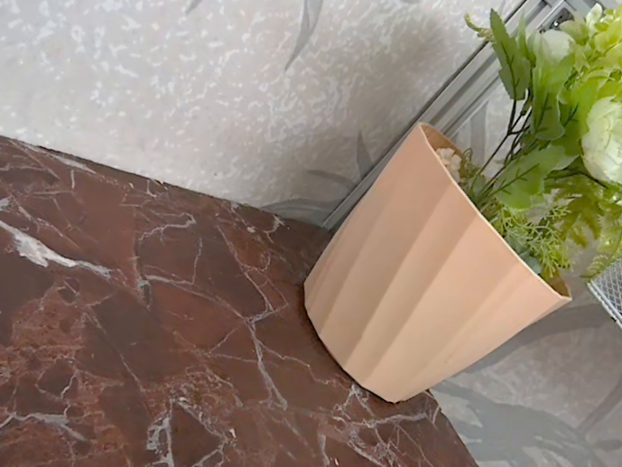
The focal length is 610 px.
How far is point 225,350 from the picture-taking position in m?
0.451

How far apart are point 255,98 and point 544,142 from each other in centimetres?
27.0

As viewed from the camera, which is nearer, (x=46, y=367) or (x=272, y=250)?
(x=46, y=367)

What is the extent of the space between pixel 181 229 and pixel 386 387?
0.757ft

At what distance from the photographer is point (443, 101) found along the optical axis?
0.774 m

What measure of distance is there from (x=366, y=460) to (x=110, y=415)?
23.4cm

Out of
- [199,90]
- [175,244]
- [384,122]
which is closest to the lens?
[175,244]

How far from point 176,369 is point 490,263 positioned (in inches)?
9.88

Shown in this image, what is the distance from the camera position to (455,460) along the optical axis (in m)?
0.600

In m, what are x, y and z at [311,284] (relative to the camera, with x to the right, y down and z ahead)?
(0.000, 0.050, 0.591)

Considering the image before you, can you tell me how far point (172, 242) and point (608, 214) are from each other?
1.220ft

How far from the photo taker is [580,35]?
49.8 centimetres

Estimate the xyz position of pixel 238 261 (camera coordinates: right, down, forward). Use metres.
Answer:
(-0.066, 0.027, 0.561)

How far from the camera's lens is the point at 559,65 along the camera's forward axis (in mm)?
464

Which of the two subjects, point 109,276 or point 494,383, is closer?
point 109,276

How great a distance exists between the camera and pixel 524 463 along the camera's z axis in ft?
2.226

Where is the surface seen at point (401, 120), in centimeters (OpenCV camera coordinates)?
(11.2, -12.5, 78.5)

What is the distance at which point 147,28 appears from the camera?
492mm

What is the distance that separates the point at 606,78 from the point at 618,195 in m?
0.103

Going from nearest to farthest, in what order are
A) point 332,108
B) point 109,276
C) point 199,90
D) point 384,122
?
point 109,276
point 199,90
point 332,108
point 384,122

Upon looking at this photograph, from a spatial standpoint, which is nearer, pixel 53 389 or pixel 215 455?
pixel 53 389

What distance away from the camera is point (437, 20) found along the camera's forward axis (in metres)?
0.684

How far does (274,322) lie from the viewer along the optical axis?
1.750ft
